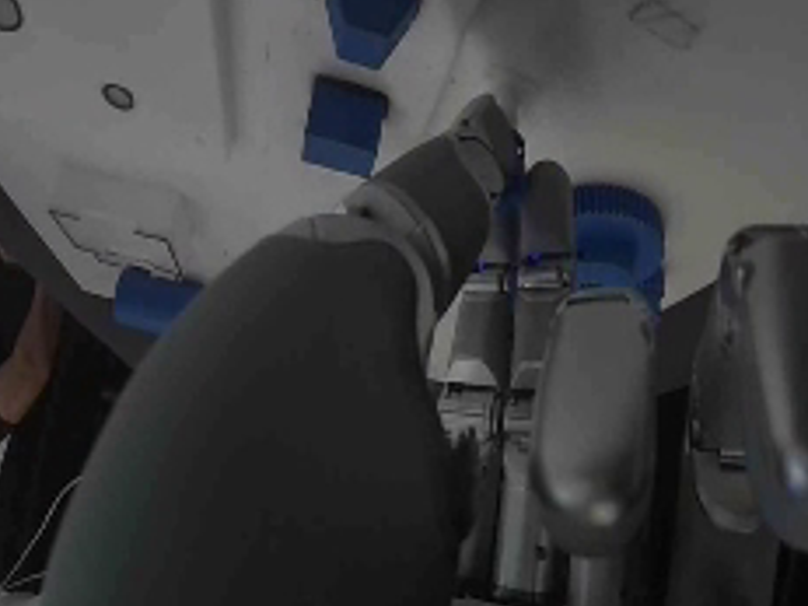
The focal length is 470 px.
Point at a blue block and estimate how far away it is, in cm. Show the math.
Pixel: (344, 124)
Endpoints: (310, 120), (378, 134)
Size in the image = sqrt((378 - 310)^2 + (134 - 120)^2) = 69 px
Real size ≈ 1.9 cm
Depth = focal length * real size / size in the image = 470 * 1.9 / 69 = 12.9 cm
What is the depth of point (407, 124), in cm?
14.1
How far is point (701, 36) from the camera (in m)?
0.102
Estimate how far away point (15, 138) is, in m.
0.181
